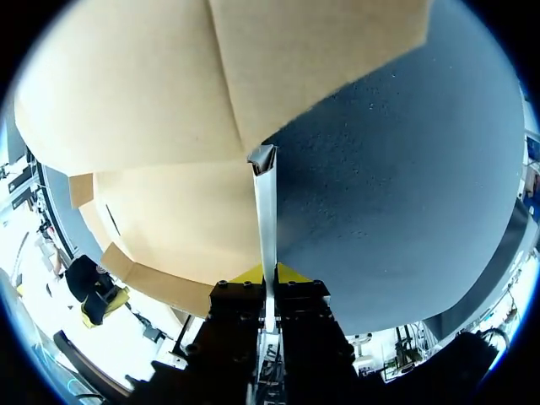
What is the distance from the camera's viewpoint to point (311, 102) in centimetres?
8.3

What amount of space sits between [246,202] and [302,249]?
0.062 metres

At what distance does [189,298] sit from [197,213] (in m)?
0.096

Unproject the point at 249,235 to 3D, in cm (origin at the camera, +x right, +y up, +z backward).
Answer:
(-1.5, -2.2, -11.8)

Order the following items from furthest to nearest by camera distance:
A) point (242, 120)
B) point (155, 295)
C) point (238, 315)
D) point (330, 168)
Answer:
point (155, 295) → point (330, 168) → point (242, 120) → point (238, 315)

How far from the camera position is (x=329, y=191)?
11.3cm

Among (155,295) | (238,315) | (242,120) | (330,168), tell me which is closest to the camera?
(238,315)

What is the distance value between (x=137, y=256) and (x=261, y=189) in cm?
20.0

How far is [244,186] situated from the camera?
10.2 cm

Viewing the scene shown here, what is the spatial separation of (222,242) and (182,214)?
0.036 metres

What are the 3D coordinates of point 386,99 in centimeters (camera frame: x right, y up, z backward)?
(7.2, 6.4, -8.1)

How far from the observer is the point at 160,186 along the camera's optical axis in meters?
0.109

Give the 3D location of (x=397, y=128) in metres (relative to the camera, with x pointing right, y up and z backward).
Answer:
(0.082, 0.048, -0.087)

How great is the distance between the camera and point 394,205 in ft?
0.360

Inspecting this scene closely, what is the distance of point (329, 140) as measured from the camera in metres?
0.099

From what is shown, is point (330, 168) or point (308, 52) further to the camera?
point (330, 168)

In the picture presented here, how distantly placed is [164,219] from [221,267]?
0.062 m

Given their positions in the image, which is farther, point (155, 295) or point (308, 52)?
point (155, 295)

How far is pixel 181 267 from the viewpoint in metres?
0.151

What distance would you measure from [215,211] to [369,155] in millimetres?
107

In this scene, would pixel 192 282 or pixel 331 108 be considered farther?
pixel 192 282

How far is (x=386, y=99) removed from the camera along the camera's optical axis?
8.0 centimetres

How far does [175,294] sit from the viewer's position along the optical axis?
0.144m
